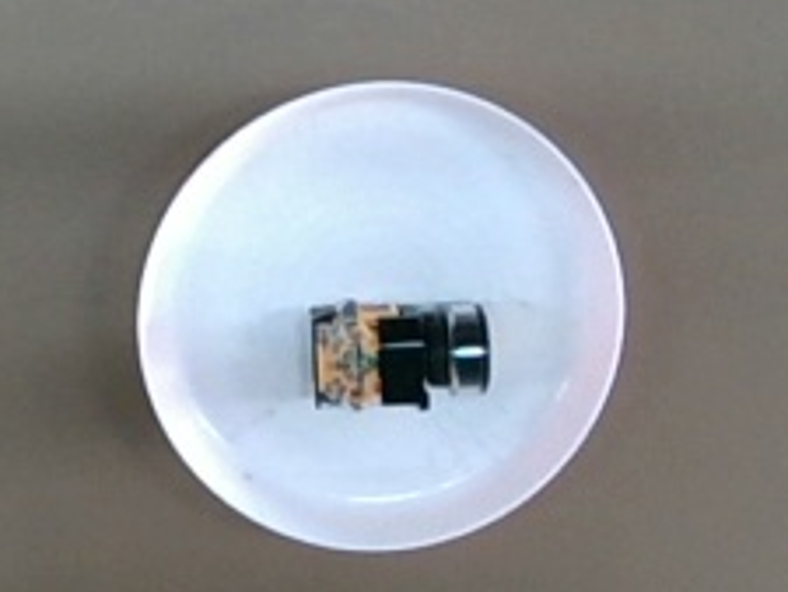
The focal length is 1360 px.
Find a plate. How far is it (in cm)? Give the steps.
Pixel: (369, 190)
Edge pixels: (138, 315), (621, 315)
Span in the image = 621 - 138 = 483 px
Actual span ≈ 18.5 cm
Distance = focal length × actual span / span in the image = 1360 × 18.5 / 483 = 52.1 cm
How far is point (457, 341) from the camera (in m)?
0.501
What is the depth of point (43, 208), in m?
0.515
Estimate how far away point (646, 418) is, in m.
0.549
